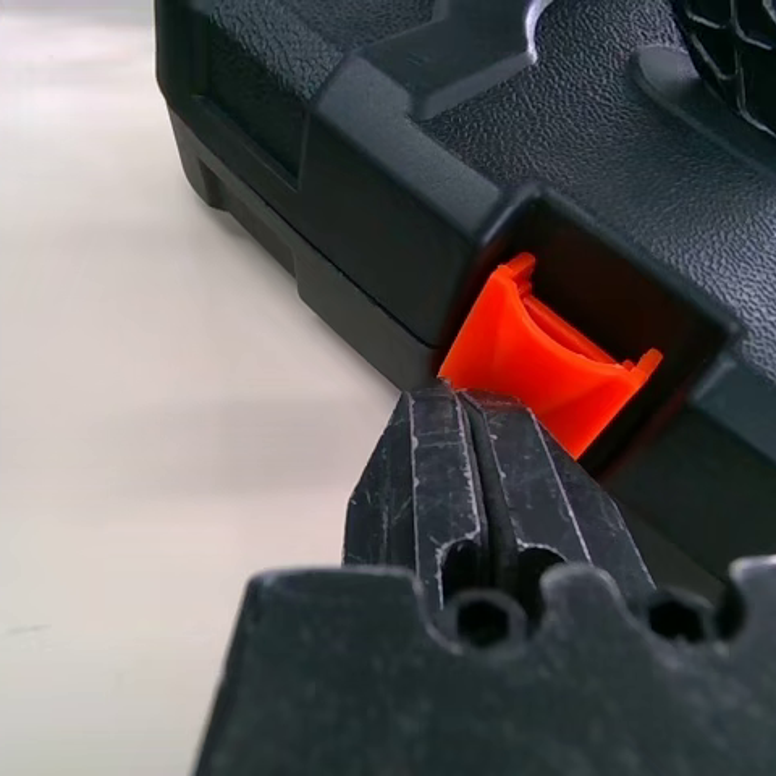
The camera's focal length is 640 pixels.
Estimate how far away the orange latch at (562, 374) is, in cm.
9.4
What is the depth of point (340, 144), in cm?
10.2
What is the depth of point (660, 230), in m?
0.095
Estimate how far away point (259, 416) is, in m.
0.132
